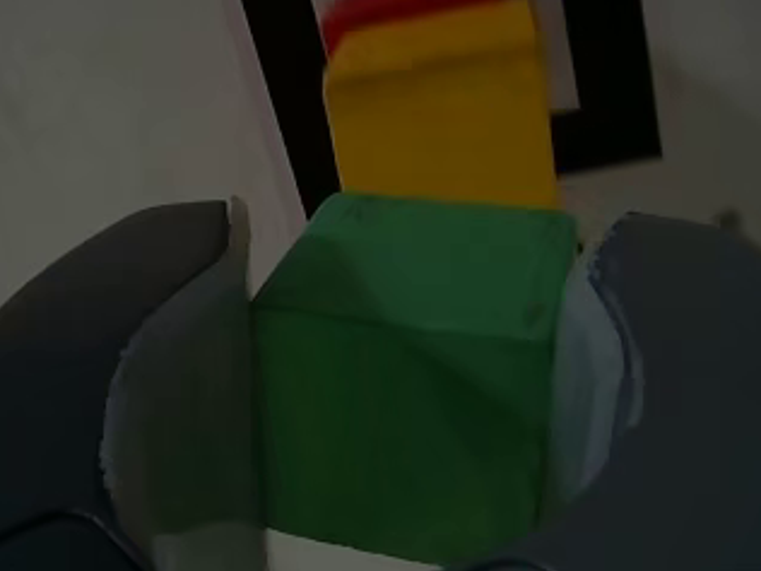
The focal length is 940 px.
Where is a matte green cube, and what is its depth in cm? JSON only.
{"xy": [405, 324], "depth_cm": 10.2}
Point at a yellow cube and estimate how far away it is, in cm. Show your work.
Pixel: (437, 97)
Edges: (330, 123), (548, 101)
Size in the image = sqrt((548 - 330)**2 + (123 - 101)**2) = 219 px
True size ~ 4.3 cm
Depth = focal length * true size / size in the image = 940 * 4.3 / 219 = 18.5 cm
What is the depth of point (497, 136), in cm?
18.9
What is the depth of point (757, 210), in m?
0.247
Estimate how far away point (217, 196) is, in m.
0.277
